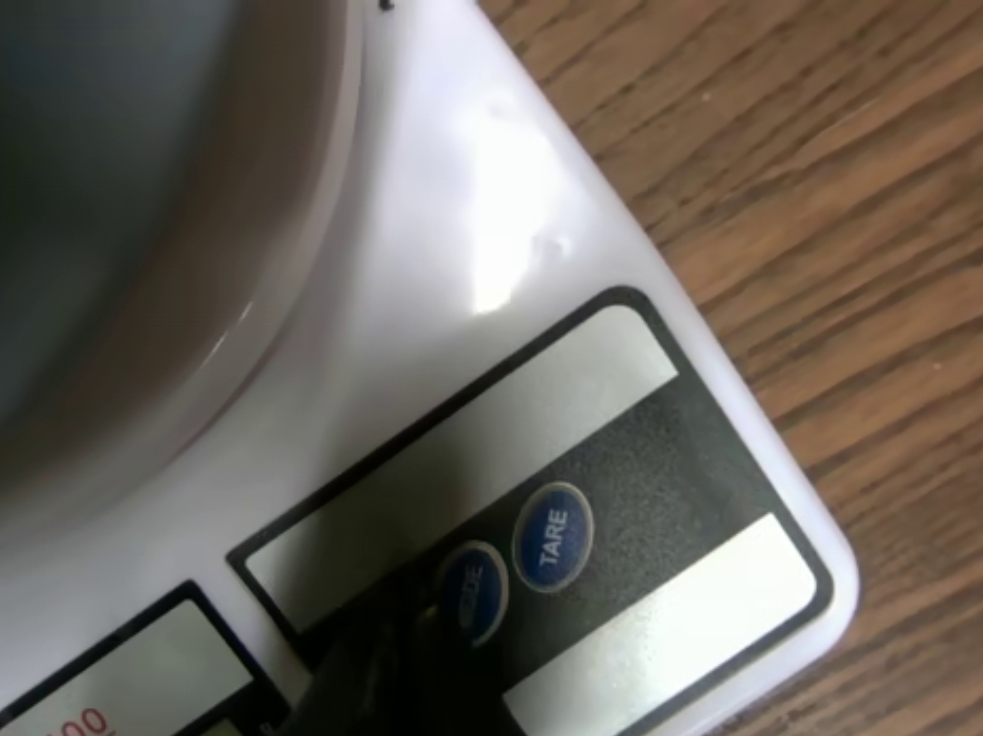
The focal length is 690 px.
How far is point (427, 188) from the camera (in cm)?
9.3
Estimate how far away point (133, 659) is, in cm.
9.6
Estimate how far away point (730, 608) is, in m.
0.10
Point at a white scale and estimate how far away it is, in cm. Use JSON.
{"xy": [490, 277], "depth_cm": 9.3}
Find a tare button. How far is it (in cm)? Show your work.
Pixel: (551, 538)
Edges: (553, 483), (553, 591)
Apparent size = 591 - 483 = 108 px
Physical size ≈ 1.5 cm
Depth = focal length * physical size / apparent size = 690 * 1.5 / 108 = 9.6 cm
